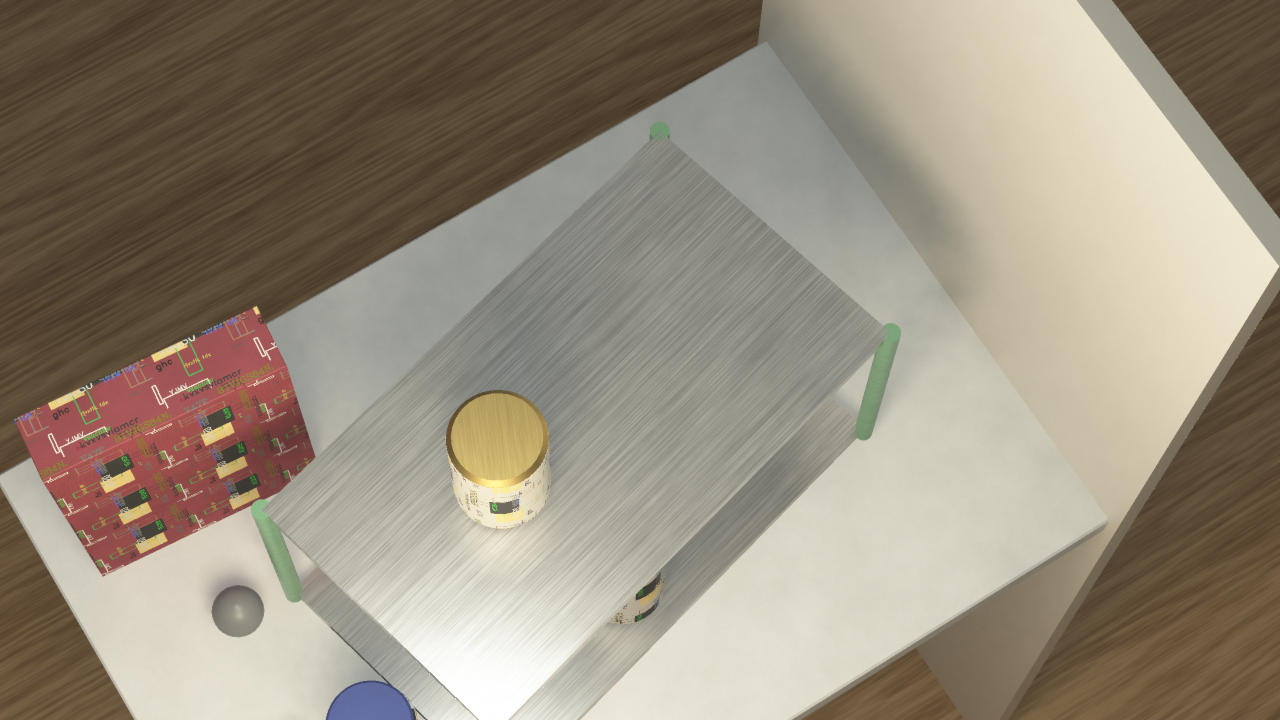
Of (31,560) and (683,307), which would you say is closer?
(683,307)

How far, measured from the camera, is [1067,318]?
7.032 feet

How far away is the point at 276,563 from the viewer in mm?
2163

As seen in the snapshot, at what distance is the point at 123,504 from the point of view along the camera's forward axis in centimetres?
215.5

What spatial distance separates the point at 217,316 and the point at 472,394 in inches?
49.38

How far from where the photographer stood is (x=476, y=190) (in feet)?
10.958

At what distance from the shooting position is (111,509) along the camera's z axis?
215.1cm

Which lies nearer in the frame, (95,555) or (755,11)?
(95,555)

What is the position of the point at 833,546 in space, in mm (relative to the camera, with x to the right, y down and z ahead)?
(162, 156, 2296)

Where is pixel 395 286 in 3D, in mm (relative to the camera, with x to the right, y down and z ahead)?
(-212, -64, 2372)

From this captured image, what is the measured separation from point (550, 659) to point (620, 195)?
376 millimetres

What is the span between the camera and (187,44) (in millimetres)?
3403

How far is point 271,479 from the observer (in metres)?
2.268

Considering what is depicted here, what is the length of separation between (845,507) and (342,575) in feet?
1.578

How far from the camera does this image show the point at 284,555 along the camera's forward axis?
2151 millimetres

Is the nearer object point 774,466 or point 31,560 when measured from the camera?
point 774,466

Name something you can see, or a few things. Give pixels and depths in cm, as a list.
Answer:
- ball (237,611): 222.7 cm

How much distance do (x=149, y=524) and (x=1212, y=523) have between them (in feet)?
4.769
